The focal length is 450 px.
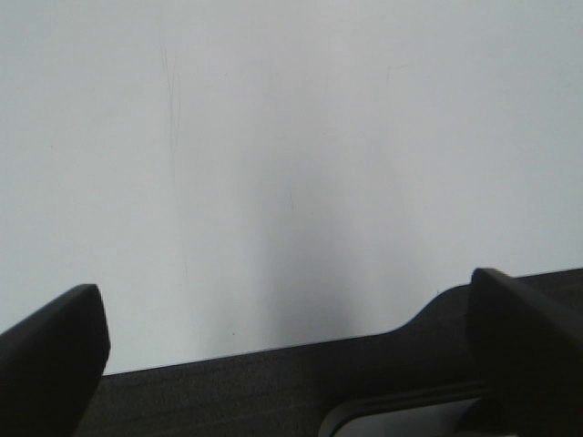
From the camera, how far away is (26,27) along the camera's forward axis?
1.202ft

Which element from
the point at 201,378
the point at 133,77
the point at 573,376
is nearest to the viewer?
the point at 573,376

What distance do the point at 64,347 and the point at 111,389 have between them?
0.787 feet

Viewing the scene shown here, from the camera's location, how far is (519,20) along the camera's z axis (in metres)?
0.371

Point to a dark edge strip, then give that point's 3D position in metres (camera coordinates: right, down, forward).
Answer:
[274,383], at (-0.010, 0.126, 0.308)

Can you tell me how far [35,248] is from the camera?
32.4 cm

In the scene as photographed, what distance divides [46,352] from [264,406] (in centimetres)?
24.0

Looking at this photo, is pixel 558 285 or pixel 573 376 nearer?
pixel 573 376

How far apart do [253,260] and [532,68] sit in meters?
0.267

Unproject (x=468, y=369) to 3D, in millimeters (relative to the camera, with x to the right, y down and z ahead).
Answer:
(122, 117, 310)

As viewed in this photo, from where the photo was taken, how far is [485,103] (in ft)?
1.162

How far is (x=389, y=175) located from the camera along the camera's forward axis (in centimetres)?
34.0

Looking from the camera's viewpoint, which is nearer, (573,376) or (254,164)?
(573,376)

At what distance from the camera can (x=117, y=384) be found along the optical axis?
1.011ft

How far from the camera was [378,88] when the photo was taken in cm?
35.7

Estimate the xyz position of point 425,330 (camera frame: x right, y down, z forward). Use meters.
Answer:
(0.095, 0.092, 0.316)

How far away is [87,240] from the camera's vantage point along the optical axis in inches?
12.80

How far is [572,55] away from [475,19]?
8.1 cm
